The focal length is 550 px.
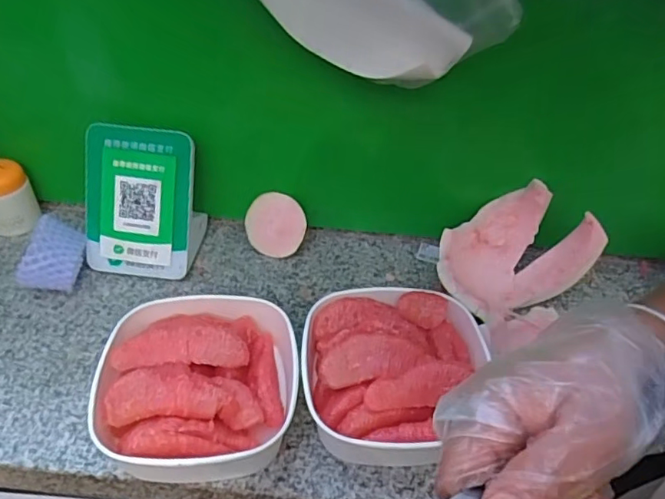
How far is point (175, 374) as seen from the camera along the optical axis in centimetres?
44.7

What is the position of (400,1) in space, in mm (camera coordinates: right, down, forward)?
(55, -201, 445)

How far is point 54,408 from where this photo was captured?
488mm

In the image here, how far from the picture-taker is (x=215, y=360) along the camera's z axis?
0.47 m

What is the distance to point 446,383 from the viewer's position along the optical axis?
451 millimetres

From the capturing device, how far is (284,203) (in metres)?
0.63

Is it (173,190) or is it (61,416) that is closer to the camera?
(61,416)

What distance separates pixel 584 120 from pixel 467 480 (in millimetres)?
513

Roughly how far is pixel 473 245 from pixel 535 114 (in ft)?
0.51

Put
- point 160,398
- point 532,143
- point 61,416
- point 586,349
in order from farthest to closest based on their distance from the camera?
point 532,143 > point 61,416 > point 160,398 > point 586,349

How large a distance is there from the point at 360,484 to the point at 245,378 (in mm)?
130

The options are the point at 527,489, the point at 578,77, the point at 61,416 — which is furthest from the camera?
the point at 578,77

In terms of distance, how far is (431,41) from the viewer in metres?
0.47

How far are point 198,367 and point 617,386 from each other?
0.33 m

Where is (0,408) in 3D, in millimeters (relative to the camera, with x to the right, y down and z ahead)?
(-294, 140, 485)

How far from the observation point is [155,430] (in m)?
0.41

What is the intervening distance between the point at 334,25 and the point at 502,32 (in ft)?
0.46

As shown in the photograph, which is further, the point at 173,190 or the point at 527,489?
the point at 173,190

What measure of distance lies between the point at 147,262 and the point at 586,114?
0.51 metres

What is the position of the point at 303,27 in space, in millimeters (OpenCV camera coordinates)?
(-25, -193, 476)

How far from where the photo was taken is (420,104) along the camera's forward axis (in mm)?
545

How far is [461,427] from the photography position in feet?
0.76
